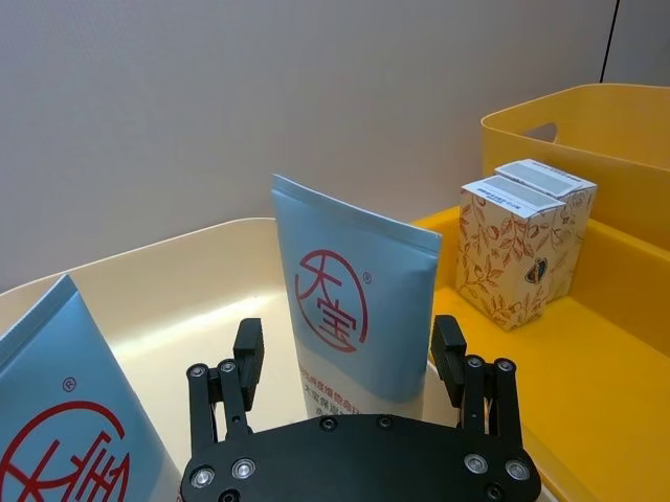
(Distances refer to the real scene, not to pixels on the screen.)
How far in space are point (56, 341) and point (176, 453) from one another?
191 millimetres

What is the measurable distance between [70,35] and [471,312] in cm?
34.1

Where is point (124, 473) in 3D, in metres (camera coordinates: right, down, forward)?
(-0.063, 0.067, 0.123)

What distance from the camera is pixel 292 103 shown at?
1.103 ft

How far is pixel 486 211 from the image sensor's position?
0.942ft

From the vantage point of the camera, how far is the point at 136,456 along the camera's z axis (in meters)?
0.13

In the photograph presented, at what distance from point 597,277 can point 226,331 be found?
0.30 meters

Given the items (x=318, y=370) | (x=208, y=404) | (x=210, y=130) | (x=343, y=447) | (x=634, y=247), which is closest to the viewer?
(x=343, y=447)

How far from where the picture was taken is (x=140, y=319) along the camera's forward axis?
34.3cm

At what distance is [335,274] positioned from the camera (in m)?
0.15

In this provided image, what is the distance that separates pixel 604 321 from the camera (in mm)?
308

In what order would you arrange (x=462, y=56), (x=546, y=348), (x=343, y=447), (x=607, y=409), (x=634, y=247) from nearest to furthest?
(x=343, y=447) < (x=607, y=409) < (x=634, y=247) < (x=546, y=348) < (x=462, y=56)

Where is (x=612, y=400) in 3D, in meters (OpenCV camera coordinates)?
(0.175, 0.092, 0.256)

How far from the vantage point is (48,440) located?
0.10 m

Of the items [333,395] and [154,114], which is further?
[154,114]

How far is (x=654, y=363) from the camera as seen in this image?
0.27 metres

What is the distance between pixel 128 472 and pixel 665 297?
31.3cm

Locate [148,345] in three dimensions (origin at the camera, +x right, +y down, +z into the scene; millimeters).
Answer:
(-156, 78, 345)

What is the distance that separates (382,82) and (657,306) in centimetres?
27.1

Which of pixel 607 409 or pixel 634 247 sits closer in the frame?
pixel 607 409

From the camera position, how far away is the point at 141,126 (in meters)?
0.30

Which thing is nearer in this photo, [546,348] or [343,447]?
[343,447]

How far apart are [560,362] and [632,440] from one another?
0.06m
